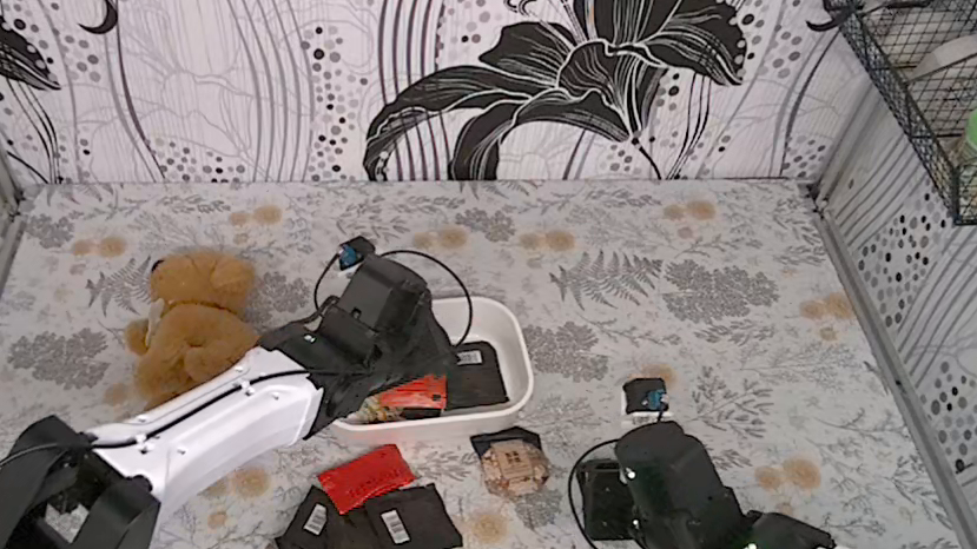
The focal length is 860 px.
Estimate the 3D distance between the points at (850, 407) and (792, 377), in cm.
6.9
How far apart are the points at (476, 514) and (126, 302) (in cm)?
52.1
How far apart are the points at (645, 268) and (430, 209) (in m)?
0.301
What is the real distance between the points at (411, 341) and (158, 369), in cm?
28.3
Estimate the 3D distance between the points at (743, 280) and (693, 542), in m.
0.582
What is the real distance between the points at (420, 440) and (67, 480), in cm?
53.3
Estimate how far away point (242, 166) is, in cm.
125.2
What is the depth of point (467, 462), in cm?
97.0
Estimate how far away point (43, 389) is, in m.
1.036
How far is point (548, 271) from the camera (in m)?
1.141
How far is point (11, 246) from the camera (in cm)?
120.7
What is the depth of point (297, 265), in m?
1.155
